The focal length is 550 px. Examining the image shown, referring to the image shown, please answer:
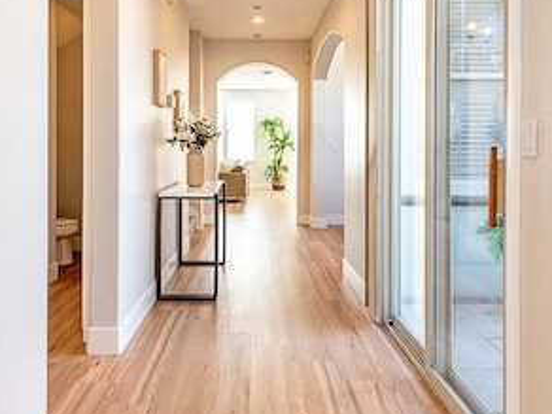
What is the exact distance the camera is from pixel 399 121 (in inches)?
135

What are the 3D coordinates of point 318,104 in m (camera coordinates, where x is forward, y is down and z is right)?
(8.06, -1.53, 0.62)

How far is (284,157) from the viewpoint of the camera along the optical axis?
1389cm

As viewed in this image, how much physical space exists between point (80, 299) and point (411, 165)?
8.30 feet

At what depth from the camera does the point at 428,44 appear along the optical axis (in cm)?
250

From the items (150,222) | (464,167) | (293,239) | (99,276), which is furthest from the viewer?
(293,239)

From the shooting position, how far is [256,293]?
4.28 metres

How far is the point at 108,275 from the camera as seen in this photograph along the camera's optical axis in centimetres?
300

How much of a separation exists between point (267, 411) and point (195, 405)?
312 mm

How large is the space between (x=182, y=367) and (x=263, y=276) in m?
2.03

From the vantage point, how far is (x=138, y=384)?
105 inches

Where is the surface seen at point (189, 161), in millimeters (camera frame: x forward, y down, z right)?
(4576, -391, -722)

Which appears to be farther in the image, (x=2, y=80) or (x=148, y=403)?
(x=148, y=403)

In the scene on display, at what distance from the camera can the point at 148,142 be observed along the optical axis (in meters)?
3.85

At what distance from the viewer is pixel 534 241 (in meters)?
1.60

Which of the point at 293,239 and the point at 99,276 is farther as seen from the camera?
the point at 293,239

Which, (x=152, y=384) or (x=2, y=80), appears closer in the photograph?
(x=2, y=80)

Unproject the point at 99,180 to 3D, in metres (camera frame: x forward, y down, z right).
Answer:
(2.98, -0.15, -0.96)

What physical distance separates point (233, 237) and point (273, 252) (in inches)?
40.9

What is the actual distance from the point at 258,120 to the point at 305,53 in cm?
597

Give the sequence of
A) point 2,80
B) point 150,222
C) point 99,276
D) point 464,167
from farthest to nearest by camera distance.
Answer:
point 150,222
point 99,276
point 464,167
point 2,80

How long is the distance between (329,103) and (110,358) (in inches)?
241

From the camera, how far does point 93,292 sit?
301cm
